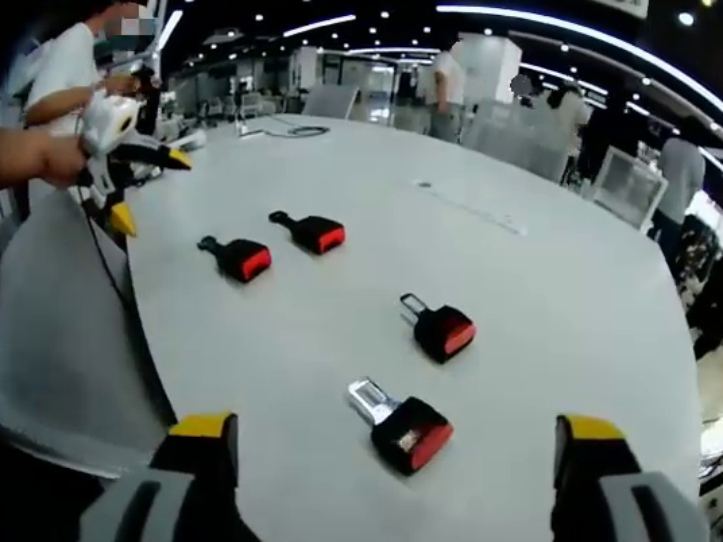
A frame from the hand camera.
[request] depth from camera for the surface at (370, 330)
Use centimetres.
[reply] 28.8 centimetres
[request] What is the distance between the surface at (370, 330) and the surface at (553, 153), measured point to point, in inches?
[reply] 40.8 inches
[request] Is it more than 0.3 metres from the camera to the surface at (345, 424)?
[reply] No
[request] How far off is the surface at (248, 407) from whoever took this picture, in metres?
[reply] 0.212 metres
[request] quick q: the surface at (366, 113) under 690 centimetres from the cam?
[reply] Yes
